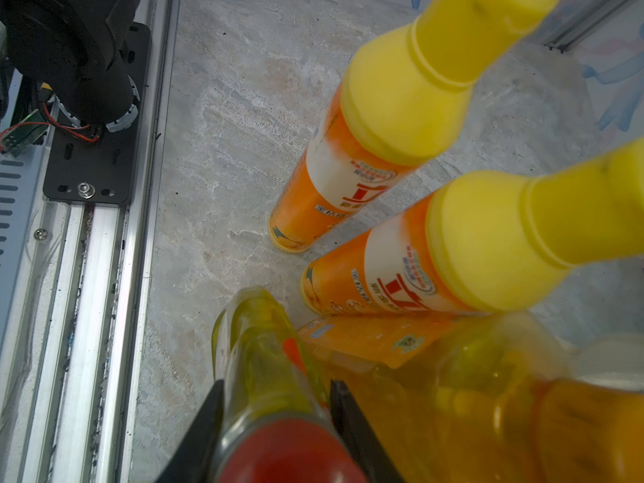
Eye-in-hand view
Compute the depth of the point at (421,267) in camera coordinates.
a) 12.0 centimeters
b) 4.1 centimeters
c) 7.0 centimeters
a
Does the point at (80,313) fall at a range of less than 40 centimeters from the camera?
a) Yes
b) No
a
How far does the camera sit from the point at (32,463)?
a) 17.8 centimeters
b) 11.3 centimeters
a
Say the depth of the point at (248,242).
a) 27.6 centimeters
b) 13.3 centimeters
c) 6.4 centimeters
a
